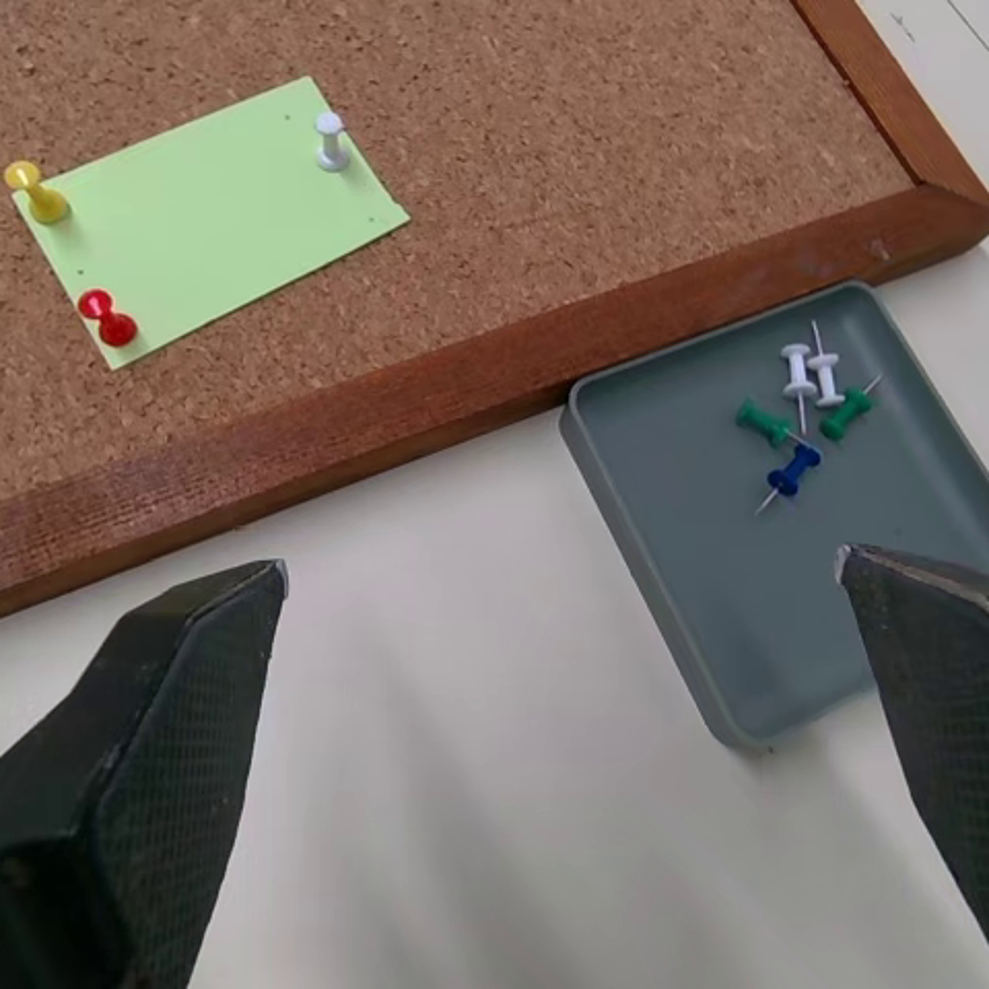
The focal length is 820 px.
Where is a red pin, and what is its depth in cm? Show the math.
Position in the image: (93, 303)
Endpoints: (83, 293), (126, 340)
Size in the image = √((126 − 83)² + (340 − 293)²) = 64 px
Actual size ≈ 1.3 cm
Depth = focal length × actual size ÷ size in the image = 820 × 1.3 ÷ 64 = 16.7 cm
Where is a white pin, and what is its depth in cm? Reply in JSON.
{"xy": [330, 155], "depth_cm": 19.5}
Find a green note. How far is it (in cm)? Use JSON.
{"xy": [217, 211], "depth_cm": 18.9}
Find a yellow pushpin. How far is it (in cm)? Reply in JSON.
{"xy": [25, 176], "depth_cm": 17.0}
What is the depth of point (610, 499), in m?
0.177
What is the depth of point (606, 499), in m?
0.178
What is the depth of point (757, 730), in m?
0.168
